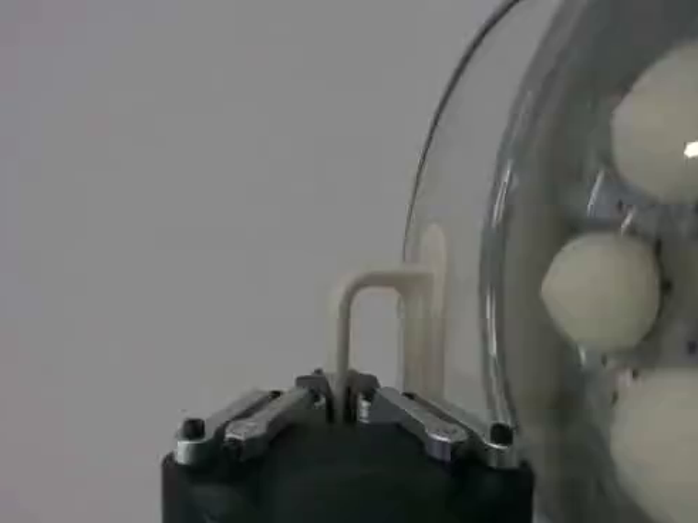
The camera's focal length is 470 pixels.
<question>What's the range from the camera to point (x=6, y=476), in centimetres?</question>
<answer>52.8 centimetres.</answer>
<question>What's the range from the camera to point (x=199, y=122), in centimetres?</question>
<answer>50.4 centimetres.</answer>
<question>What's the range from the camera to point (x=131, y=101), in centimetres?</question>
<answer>50.0 centimetres.</answer>
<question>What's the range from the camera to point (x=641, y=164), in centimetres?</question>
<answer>24.8 centimetres.</answer>
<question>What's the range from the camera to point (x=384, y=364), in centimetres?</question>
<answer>55.0 centimetres.</answer>
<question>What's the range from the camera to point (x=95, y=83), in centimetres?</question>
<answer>49.7 centimetres.</answer>
